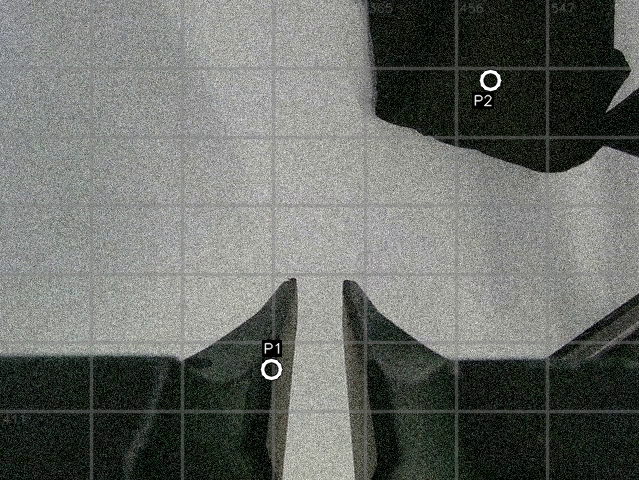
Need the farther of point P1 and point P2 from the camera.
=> point P2
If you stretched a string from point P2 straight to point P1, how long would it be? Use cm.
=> 30
